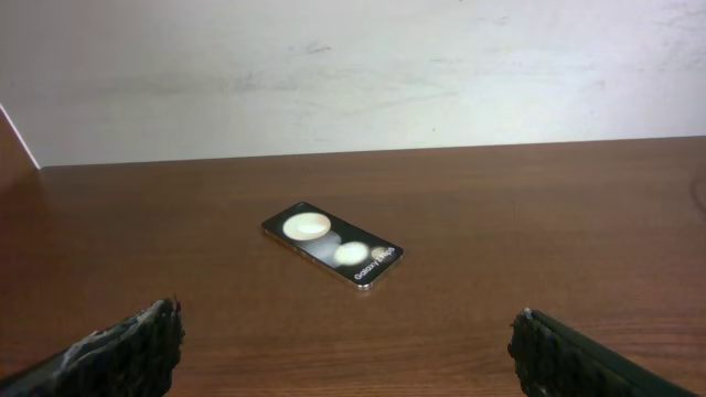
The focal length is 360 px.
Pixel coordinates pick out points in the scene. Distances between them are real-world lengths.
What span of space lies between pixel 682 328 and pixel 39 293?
58.4 cm

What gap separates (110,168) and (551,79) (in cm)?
74.6

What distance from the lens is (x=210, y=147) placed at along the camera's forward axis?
2.022 ft

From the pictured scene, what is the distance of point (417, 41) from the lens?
0.53 meters

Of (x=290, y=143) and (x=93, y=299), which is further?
(x=290, y=143)

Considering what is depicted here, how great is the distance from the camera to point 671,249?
1.206 feet

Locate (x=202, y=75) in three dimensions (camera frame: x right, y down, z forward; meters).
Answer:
(-0.237, -0.193, 0.556)

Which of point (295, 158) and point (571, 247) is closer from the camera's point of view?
point (571, 247)

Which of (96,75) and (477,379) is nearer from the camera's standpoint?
(477,379)

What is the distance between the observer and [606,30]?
0.53 m

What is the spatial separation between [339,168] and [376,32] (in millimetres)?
210

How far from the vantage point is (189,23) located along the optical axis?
51.9 centimetres

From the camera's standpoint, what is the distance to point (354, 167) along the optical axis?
1.878 feet

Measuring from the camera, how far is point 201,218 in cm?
46.1

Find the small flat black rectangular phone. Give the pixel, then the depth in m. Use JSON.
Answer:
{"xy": [330, 245], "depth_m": 0.391}

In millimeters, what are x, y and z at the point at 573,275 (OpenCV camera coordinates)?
(211, 73, 343)

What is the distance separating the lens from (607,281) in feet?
1.09

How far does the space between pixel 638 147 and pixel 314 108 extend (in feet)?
1.76
